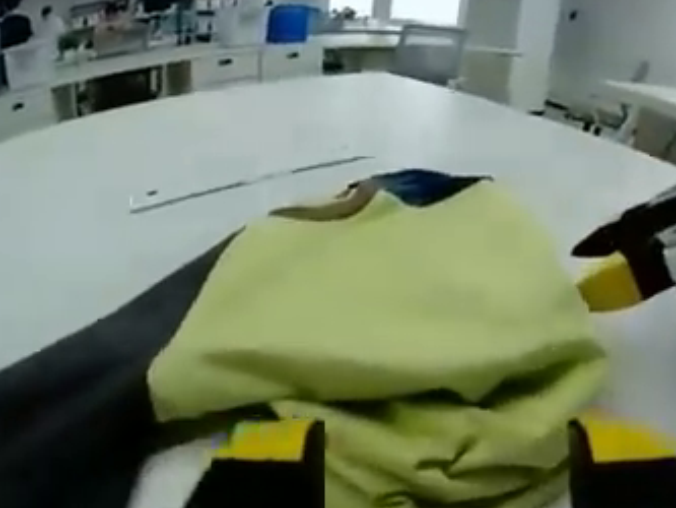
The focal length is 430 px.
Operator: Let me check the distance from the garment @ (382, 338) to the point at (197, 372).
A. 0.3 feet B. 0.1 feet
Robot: A
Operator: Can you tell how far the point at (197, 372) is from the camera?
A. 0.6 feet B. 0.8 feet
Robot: A
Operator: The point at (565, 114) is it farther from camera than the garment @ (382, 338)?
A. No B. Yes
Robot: B
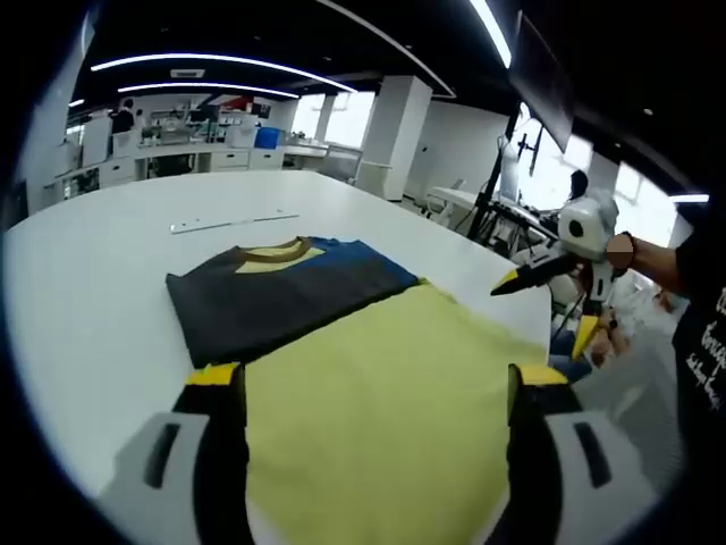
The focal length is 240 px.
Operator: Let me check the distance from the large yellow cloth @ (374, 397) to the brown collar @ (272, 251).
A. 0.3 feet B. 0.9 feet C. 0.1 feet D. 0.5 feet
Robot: B
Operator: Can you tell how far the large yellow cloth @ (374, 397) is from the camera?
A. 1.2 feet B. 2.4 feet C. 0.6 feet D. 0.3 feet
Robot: C
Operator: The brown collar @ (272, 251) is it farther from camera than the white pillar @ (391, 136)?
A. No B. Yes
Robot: A
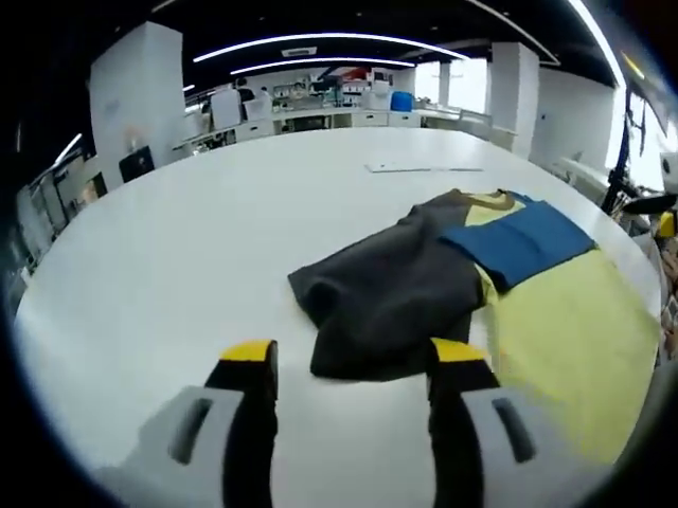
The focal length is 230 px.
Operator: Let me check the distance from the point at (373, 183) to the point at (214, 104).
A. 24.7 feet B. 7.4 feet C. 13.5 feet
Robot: B
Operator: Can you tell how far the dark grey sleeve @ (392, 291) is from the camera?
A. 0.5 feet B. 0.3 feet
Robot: A
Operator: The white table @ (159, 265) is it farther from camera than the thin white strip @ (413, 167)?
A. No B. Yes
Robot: A
